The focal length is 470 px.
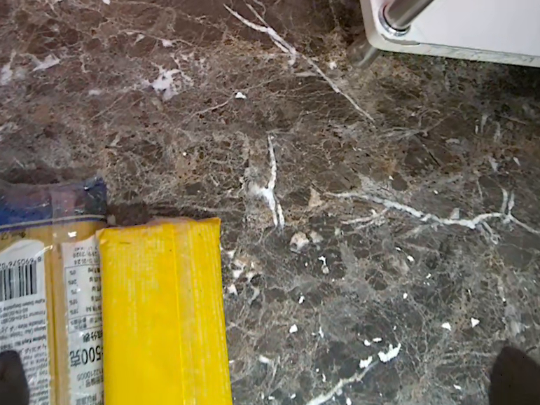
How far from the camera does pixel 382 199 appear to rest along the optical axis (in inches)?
16.45

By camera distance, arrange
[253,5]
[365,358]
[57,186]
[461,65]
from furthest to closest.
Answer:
[461,65] → [253,5] → [365,358] → [57,186]

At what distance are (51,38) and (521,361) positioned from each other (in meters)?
0.366

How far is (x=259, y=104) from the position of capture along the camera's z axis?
400 mm

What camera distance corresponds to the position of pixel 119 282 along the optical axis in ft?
0.975

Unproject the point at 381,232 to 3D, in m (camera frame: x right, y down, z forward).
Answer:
(0.092, 0.020, 0.410)

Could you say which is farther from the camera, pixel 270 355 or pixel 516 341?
pixel 516 341

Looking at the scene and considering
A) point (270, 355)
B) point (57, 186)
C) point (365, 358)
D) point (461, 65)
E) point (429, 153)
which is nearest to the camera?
point (57, 186)

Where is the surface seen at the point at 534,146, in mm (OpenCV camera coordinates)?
(273, -57, 497)

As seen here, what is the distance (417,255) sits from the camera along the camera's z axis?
41.6 centimetres

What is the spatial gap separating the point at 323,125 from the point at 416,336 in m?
0.173

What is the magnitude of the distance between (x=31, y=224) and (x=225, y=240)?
13.3cm

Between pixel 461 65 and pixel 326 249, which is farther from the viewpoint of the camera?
pixel 461 65

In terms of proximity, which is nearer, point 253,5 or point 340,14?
point 253,5

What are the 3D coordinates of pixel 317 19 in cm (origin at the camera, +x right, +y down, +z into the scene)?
(4.6, -16.9, 44.2)

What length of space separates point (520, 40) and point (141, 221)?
1.231ft

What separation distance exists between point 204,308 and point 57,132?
15.8 centimetres

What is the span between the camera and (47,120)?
1.106 feet

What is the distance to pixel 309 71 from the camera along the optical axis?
42.5cm

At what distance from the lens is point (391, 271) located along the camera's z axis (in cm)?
40.4

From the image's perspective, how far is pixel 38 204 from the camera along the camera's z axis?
0.971 ft

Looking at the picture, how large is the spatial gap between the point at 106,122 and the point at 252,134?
11.7 centimetres

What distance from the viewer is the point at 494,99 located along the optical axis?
496mm
